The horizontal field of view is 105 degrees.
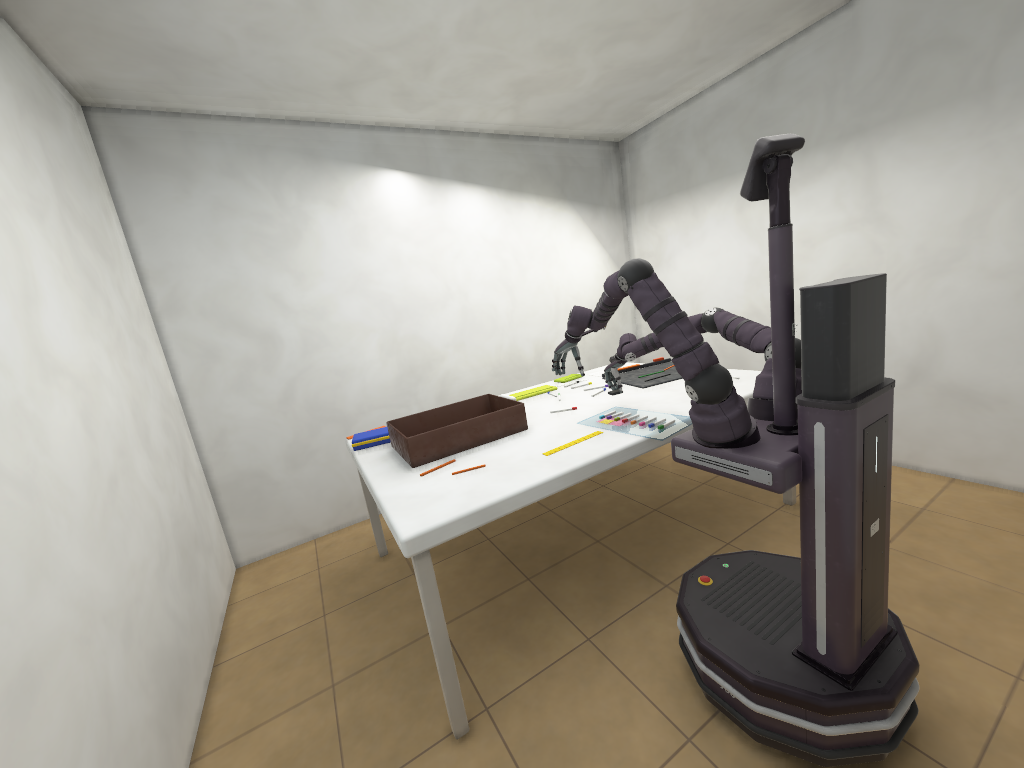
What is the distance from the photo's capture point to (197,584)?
5.870 ft

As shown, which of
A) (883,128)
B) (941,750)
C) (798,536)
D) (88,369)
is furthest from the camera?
(883,128)

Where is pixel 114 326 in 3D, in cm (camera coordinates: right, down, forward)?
(-166.2, -24.0, 165.0)

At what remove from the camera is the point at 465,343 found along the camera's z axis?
10.004ft

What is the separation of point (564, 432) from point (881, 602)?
1.077m

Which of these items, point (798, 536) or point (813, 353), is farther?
point (798, 536)

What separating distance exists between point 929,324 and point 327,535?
379.4cm

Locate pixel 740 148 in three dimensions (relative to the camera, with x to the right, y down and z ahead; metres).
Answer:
(1.581, -1.629, 2.730)

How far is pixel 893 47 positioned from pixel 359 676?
3854 millimetres

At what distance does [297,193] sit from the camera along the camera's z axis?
7.935 feet

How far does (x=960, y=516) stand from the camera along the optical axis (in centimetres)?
188.6

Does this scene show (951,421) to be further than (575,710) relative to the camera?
Yes

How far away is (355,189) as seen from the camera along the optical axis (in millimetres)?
2573

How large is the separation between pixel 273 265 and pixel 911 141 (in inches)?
140.21

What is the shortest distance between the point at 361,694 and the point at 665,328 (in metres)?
1.678

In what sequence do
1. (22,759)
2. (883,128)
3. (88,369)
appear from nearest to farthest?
(22,759) → (88,369) → (883,128)

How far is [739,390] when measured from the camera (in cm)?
191.7

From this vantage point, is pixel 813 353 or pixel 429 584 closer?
pixel 813 353

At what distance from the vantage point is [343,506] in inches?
107.24

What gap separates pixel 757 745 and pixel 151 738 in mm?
1748

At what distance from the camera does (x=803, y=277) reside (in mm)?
2585

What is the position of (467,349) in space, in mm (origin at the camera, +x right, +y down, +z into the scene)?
(-345, -268, 3062)

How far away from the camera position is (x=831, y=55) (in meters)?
2.217
